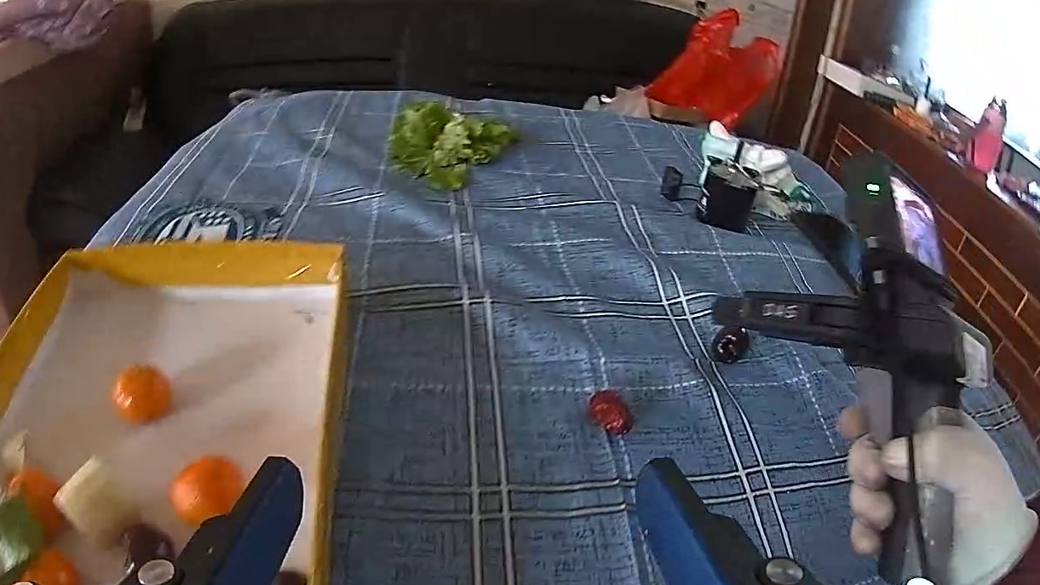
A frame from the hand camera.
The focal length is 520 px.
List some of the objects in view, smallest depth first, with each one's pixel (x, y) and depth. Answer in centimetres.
1. orange fruit: [38, 489], 18.5 cm
2. dark purple fruit: [143, 543], 18.6 cm
3. pale yellow fruit piece: [91, 501], 18.7 cm
4. orange fruit: [208, 487], 20.8 cm
5. orange fruit: [141, 393], 24.9 cm
6. dark red fruit: [607, 408], 28.7 cm
7. green leafy vegetable: [430, 140], 55.8 cm
8. red plastic bag: [715, 78], 108.8 cm

